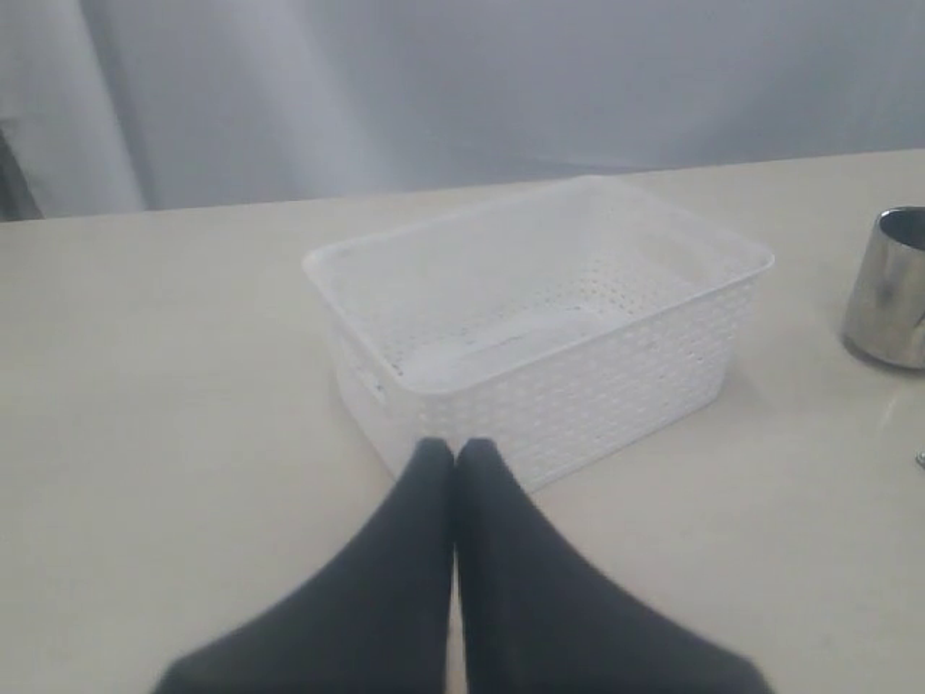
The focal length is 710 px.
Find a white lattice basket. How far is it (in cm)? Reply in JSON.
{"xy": [542, 310], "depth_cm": 52.1}
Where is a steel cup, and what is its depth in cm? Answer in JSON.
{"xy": [889, 286], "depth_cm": 43.3}
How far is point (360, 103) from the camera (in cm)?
78.3
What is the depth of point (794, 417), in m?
0.415
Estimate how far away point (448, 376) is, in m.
0.462
